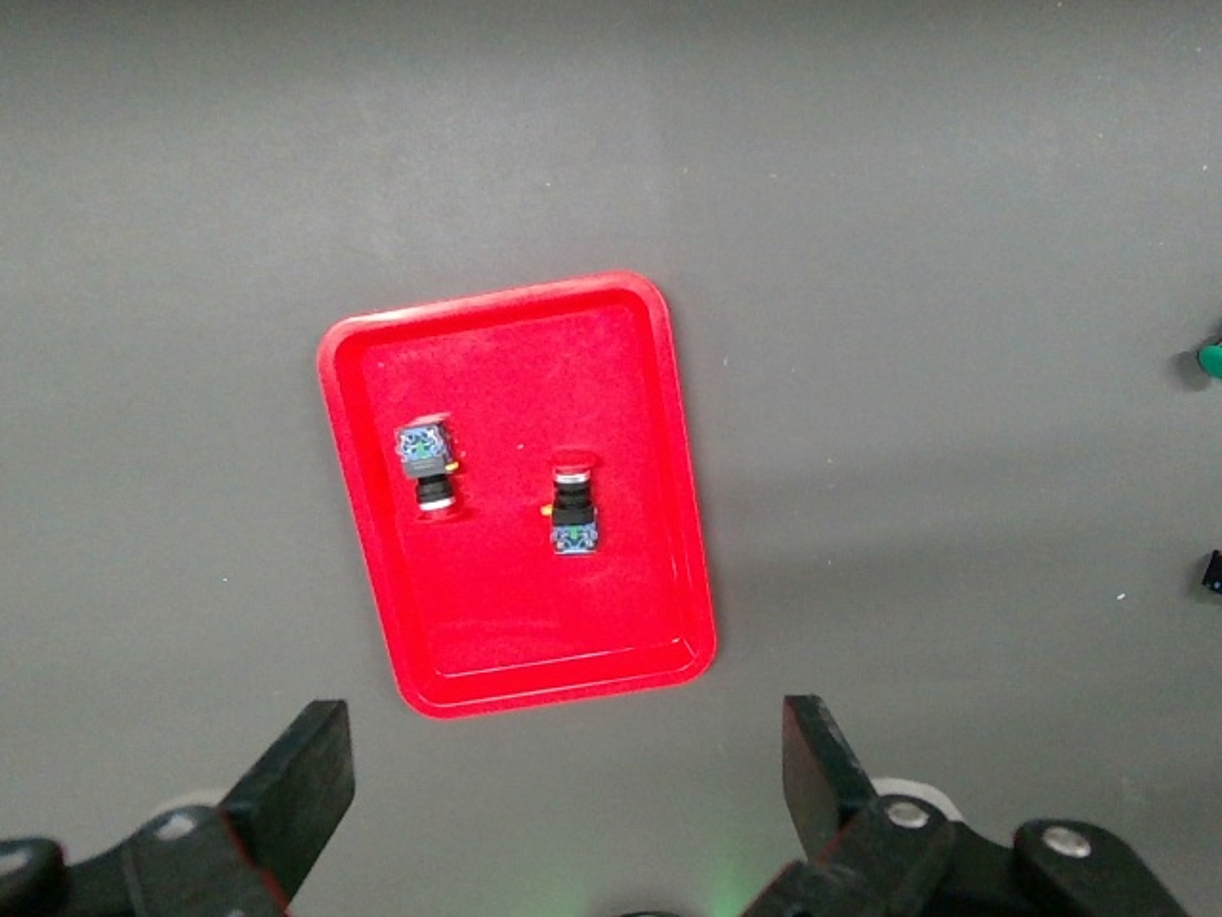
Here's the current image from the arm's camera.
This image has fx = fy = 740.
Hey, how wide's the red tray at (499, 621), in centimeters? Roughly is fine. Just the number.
27

